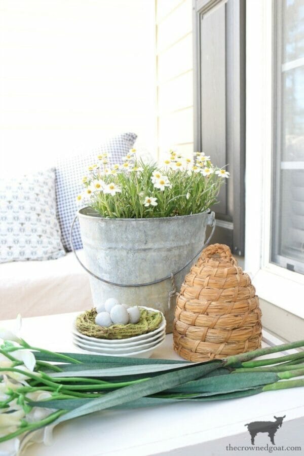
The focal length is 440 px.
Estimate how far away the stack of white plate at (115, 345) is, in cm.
81.2
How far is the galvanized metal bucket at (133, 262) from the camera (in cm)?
98.1
